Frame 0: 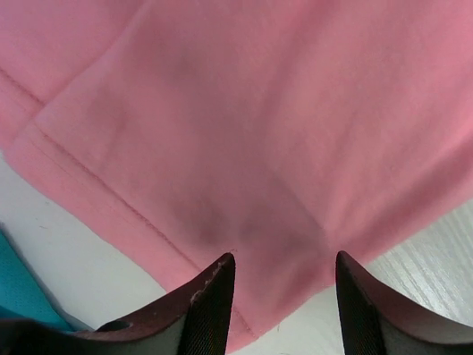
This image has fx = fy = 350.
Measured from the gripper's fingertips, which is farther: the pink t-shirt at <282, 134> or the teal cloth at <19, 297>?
The teal cloth
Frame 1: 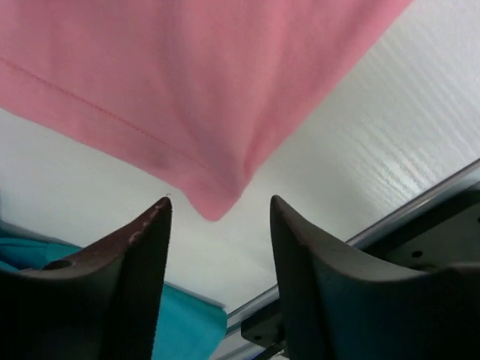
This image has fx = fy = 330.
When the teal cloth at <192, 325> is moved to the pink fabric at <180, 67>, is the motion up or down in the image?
Up
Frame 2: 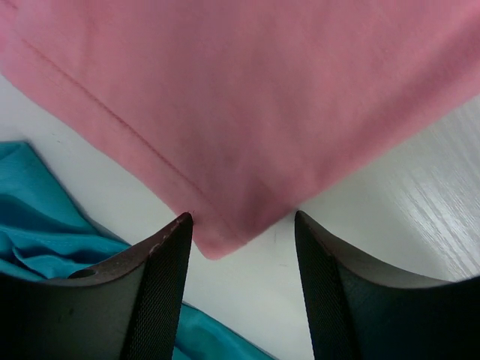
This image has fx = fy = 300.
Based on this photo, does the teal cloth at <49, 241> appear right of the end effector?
No
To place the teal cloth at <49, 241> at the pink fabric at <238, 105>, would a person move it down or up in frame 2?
Up
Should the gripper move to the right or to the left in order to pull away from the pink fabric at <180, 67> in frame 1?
Right
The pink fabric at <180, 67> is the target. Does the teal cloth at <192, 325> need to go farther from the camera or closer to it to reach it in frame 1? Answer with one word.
Closer
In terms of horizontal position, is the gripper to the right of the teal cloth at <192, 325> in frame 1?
Yes
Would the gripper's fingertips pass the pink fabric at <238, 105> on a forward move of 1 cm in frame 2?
No
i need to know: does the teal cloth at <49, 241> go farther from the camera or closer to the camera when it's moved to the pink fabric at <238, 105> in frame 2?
Closer
